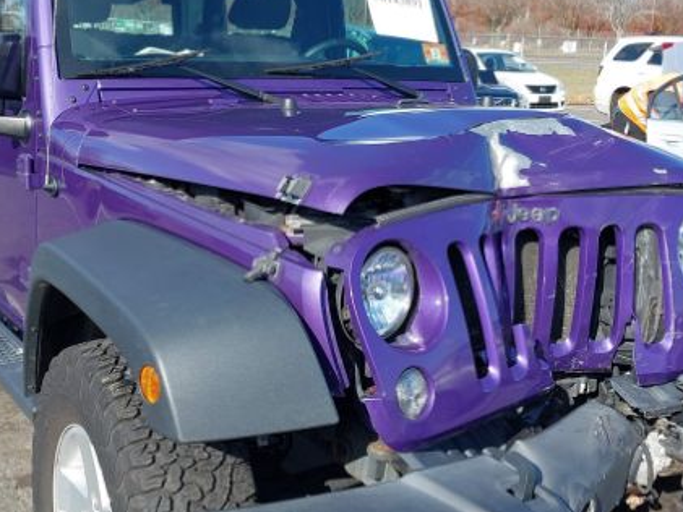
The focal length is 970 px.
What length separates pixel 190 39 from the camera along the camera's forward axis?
344cm

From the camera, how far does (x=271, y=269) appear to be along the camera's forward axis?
7.26 ft

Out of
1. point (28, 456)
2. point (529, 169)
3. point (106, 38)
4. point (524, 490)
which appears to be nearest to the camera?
point (524, 490)

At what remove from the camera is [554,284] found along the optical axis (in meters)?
2.47

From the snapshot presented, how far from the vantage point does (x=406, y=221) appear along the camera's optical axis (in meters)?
2.21

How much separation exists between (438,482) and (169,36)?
2.04m

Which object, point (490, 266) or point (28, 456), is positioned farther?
point (28, 456)

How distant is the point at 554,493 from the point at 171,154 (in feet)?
4.43

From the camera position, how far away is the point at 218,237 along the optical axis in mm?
2430

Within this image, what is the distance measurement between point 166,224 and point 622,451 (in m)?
1.30

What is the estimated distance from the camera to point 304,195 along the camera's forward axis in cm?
221

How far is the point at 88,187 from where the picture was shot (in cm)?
296

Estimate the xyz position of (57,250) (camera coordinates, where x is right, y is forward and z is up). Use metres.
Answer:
(-0.76, 2.56, 0.02)

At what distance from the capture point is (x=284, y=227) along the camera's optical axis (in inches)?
91.8

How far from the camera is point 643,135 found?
10937mm

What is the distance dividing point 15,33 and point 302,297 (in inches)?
71.5

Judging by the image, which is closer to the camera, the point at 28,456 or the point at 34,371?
the point at 34,371

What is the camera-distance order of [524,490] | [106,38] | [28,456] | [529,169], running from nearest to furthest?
[524,490]
[529,169]
[106,38]
[28,456]

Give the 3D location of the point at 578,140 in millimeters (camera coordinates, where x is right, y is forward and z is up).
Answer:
(652, 2672, 320)

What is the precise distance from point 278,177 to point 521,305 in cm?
69

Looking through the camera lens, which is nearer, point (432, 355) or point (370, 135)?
point (432, 355)

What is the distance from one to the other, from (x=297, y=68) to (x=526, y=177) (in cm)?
138

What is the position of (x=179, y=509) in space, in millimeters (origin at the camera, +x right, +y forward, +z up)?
(-356, 2128, -556)
